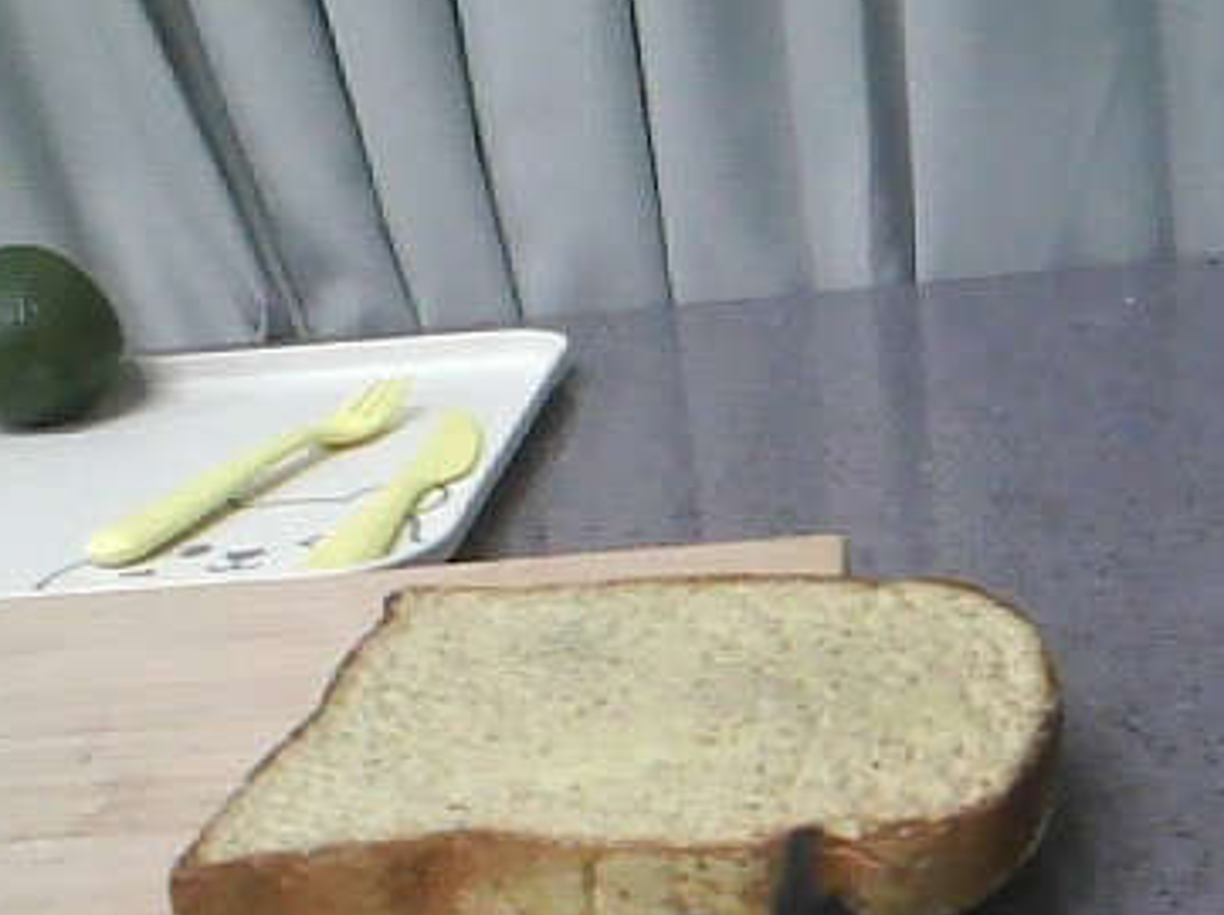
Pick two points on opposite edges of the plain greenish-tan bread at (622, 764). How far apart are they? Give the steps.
Real size ≈ 14.1 cm
Opposite edges: (253, 774), (1056, 754)
Size in the image = sqrt((1056 - 253)^2 + (774 - 754)^2) = 803 px
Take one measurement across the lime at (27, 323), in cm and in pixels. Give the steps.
Real size ≈ 7.1 cm
Opposite edges: (27, 245), (27, 425)
Size in the image = 425 - 245 = 180 px
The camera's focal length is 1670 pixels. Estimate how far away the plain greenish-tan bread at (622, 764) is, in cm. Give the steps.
Depth = focal length * real size / size in the image = 1670 * 14.1 / 803 = 29.3 cm
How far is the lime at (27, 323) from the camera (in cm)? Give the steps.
Depth = focal length * real size / size in the image = 1670 * 7.1 / 180 = 65.9 cm
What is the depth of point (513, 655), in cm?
33.4
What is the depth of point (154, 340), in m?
0.792
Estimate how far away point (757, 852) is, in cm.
25.7
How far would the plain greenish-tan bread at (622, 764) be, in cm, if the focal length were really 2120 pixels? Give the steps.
Depth = focal length * real size / size in the image = 2120 * 14.1 / 803 = 37.2 cm
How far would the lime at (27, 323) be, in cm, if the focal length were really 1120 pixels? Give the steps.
Depth = focal length * real size / size in the image = 1120 * 7.1 / 180 = 44.2 cm
